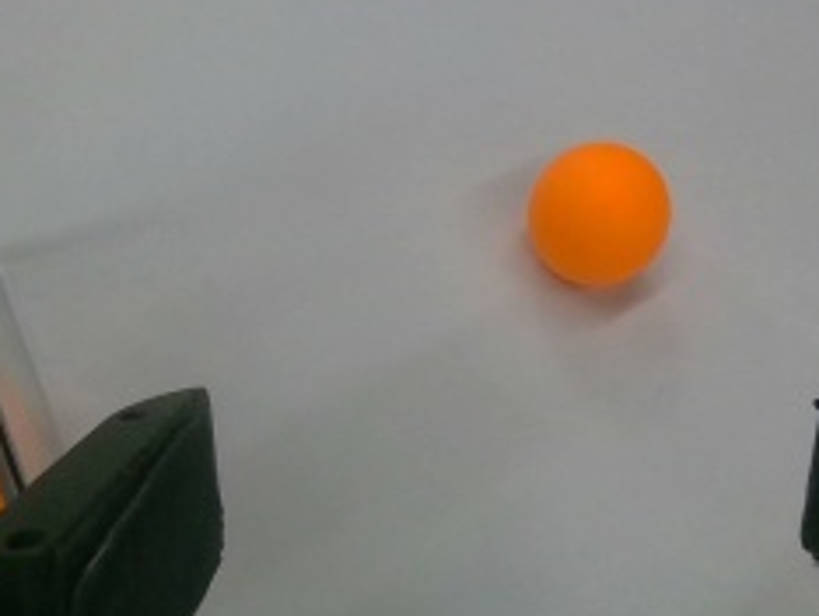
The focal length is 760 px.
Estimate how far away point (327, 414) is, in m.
0.199
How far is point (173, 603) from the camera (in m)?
0.084
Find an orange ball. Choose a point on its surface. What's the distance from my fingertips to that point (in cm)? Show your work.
Where the fingertips would meet: pixel (502, 432), depth ~ 11.4 cm
Orange ball: pixel (600, 197), depth ~ 20.2 cm
Ahead = object depth - fingertip depth = 20.2 - 11.4 = 8.8 cm
Right of the fingertips ~ 3.3 cm
Down from the fingertips ~ -5.6 cm
Total distance = sqrt(ahead**2 + right**2 + down**2) = sqrt(8.8**2 + 3.3**2 + (-5.6)**2) = 10.9 cm
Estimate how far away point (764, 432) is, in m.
0.215
